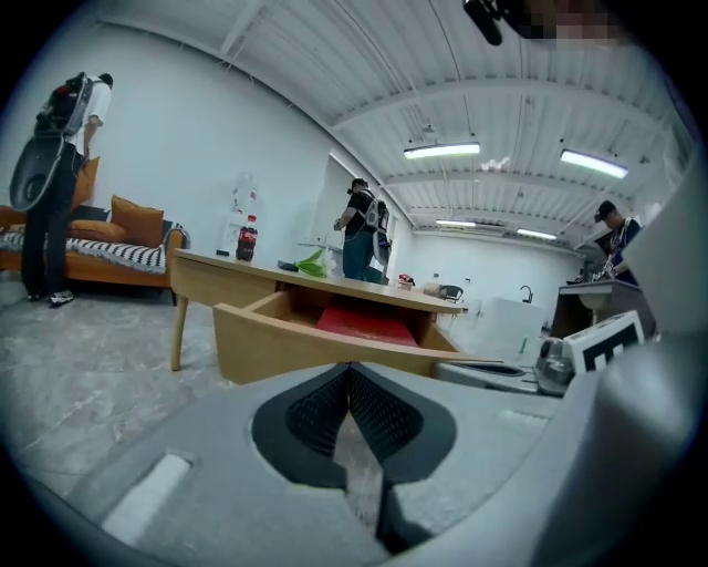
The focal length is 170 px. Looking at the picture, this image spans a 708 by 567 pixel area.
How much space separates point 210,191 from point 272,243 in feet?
3.192

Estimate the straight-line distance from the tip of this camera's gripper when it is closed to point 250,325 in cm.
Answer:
14.1

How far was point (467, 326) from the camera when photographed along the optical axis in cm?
253.5

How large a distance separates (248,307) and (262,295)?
5.25 inches

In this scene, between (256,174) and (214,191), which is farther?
(256,174)

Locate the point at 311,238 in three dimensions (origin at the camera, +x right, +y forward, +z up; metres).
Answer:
(-0.649, 2.607, 0.695)

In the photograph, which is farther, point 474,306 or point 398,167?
point 474,306

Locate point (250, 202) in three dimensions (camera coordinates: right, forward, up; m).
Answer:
(-1.063, 1.505, 0.839)

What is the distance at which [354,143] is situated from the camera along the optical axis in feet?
8.626

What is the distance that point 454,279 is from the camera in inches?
200.28

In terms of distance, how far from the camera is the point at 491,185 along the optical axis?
267.6 cm

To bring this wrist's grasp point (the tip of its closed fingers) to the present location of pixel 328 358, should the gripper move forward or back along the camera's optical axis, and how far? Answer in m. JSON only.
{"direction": "forward", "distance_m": 0.068}

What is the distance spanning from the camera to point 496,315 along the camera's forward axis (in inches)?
71.40

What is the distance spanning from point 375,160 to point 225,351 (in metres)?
4.031

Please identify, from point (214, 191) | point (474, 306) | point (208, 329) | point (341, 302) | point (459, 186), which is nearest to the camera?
point (341, 302)

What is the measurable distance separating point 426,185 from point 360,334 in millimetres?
4500

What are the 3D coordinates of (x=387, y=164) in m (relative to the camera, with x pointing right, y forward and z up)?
(0.783, 3.148, 2.547)

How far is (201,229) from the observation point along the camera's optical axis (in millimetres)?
1365

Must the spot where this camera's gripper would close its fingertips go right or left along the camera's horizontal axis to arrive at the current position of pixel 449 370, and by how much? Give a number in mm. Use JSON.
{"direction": "right", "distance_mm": 86}

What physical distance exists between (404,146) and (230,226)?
10.178 feet

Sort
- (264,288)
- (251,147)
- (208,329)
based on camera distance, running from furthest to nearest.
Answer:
(251,147) → (208,329) → (264,288)

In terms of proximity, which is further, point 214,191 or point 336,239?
point 336,239

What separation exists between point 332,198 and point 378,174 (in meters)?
1.476

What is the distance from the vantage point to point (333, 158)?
267.9 cm

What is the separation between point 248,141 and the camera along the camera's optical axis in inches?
57.57

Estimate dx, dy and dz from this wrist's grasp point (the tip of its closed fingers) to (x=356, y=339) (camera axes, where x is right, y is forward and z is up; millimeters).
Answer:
(-2, 72, -12)

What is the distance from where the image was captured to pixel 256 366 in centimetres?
18.3
